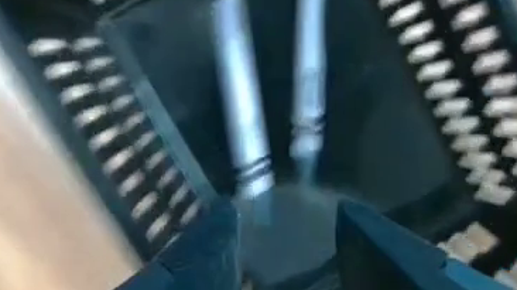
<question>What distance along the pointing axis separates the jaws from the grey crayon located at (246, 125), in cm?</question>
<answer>5.1 cm</answer>
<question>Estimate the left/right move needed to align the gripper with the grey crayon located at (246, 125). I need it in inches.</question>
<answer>Left by 0.5 in</answer>
